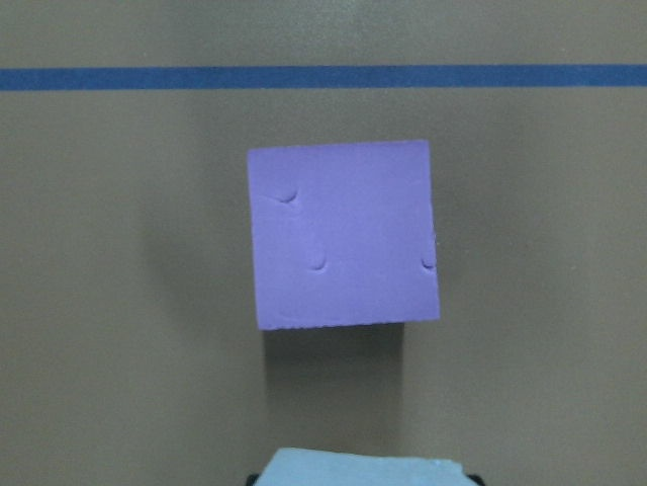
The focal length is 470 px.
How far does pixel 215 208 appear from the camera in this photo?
0.21m

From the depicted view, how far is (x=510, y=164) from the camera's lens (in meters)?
0.21

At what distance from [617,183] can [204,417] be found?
8.62 inches

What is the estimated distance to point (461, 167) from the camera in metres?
0.21

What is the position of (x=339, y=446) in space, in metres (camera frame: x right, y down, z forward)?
(0.007, 0.095, 0.217)

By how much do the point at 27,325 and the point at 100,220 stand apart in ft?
0.19

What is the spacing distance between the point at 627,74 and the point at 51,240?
0.902 ft

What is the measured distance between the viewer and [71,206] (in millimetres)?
212

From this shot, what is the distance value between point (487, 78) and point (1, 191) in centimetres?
22.8

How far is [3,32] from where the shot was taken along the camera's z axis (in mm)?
210

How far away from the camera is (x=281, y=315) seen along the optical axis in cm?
15.3

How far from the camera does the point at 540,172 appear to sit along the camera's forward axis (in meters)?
0.21

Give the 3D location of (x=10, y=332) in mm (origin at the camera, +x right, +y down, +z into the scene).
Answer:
(-143, 42, 213)

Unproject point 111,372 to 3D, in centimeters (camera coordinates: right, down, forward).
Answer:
(-9.7, 6.0, 21.4)

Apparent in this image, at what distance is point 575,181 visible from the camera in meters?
0.21

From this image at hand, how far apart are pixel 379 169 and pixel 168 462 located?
0.547 ft

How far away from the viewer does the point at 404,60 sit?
0.21 metres

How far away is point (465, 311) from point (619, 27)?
14.8 centimetres
